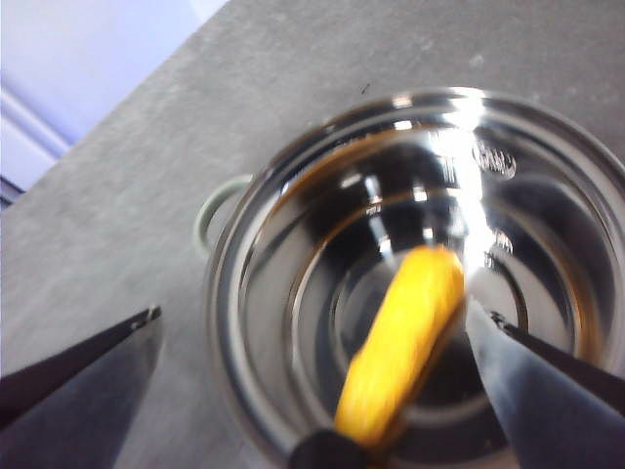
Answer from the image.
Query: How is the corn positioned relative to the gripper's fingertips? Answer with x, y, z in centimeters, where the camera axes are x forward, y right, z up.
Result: (12.7, 5.1, -3.9)
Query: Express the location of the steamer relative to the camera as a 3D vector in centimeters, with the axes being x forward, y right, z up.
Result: (30.5, -1.8, 0.5)
